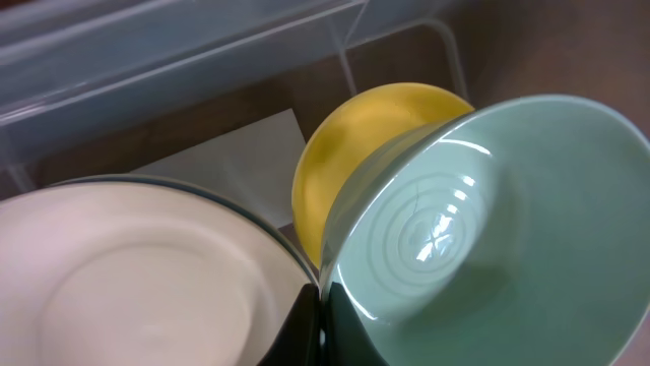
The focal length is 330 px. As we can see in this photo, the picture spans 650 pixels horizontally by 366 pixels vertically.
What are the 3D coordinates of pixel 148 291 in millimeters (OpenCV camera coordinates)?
(-107, 65, 198)

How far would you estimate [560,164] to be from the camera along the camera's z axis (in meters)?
0.124

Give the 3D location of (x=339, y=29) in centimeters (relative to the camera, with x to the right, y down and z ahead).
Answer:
(0.8, -9.7, 20.8)

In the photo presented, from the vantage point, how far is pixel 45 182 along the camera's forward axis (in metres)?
0.197

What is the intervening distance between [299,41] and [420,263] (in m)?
0.151

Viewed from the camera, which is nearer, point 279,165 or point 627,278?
point 627,278

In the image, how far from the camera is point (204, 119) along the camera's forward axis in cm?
20.5

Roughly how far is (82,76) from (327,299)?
200 mm

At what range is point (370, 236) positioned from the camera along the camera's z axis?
127mm

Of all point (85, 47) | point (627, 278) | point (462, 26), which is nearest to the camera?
point (627, 278)

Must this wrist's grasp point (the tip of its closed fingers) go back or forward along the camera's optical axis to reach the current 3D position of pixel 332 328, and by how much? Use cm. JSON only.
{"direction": "back", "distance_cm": 2.8}

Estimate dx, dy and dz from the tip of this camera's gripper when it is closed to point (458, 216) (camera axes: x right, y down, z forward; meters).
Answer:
(0.055, -0.020, 0.040)

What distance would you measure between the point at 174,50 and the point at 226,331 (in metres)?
0.178

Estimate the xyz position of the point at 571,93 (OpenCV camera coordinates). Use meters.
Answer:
(0.184, -0.068, 0.245)

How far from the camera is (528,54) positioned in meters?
0.233

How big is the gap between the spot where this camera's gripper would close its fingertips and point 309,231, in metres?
0.095

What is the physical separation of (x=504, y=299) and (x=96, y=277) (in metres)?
0.215

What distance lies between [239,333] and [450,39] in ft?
0.791

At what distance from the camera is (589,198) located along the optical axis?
12.5 cm

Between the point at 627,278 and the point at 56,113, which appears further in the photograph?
the point at 56,113

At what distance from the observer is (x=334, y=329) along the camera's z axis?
0.066m

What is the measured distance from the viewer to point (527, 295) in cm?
13.9

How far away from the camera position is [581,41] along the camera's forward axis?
0.237 metres

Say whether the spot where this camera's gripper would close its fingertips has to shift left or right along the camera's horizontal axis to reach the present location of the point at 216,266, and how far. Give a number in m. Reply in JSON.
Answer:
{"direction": "left", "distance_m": 0.067}

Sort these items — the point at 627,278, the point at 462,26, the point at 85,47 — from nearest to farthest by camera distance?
the point at 627,278 → the point at 85,47 → the point at 462,26

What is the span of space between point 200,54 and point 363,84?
10.3cm

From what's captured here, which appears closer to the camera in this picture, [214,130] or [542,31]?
[214,130]
